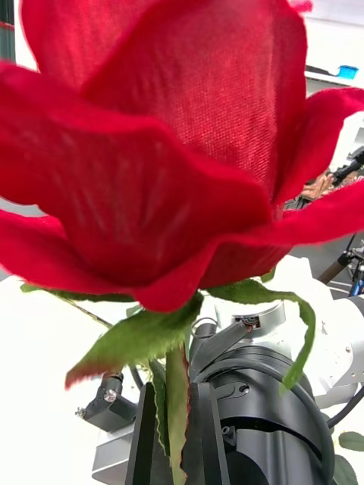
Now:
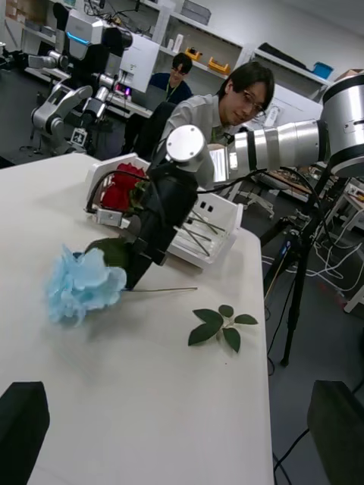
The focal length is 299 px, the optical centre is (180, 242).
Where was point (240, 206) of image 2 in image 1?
[305, 262]
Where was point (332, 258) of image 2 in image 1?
out of view
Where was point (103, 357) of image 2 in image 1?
out of view
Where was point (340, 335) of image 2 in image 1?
out of view
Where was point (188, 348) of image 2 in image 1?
out of view
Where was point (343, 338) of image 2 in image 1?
out of view
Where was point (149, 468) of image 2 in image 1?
out of view
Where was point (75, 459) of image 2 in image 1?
out of view
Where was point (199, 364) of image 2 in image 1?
out of view
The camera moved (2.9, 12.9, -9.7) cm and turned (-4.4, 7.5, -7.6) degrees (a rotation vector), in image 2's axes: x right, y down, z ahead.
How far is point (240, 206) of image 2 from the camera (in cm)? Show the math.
Match in image 1: (305, 262)
Lens distortion: small
Corrected for the turn = (305, 262) rotated by (4.4, -7.5, 7.6) degrees = (259, 252)
Disparity in y = 252 - 206 = 46 px
Pixels from centre = 252 - 242 = 10 px
Depth = (focal length × move down - pixels from centre × move ahead) / disparity = (299 × 12.9 - 10 × (-9.7)) / 46 = (3857.1 - (-97)) / 46 = 3954.1 / 46 = 86.0 cm
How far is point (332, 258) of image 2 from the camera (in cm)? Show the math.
Match in image 1: out of view, so can't triangulate
Depth by eye ≈ 351.3 cm
